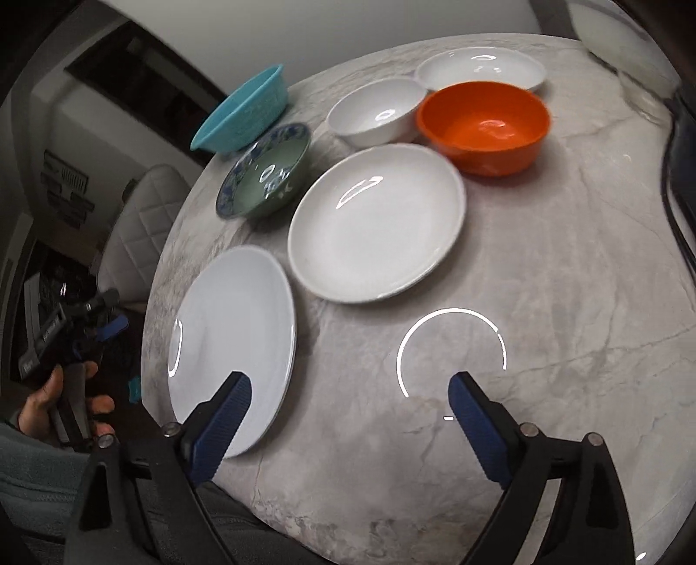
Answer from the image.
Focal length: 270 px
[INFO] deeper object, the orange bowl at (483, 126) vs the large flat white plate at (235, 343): The large flat white plate.
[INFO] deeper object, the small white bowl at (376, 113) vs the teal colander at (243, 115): The teal colander.
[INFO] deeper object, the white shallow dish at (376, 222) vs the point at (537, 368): The white shallow dish at (376, 222).
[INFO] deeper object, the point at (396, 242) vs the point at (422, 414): The point at (396, 242).
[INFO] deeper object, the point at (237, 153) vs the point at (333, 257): The point at (237, 153).
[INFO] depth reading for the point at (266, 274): 9.4 inches.
